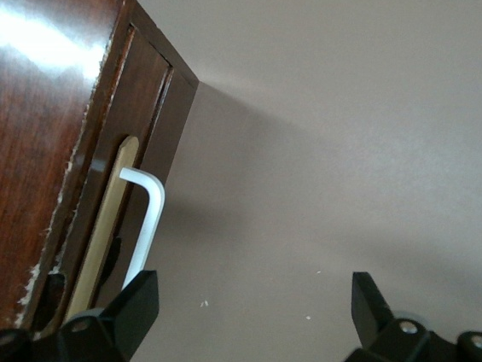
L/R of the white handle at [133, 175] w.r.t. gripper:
left
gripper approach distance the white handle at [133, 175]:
5.3 centimeters
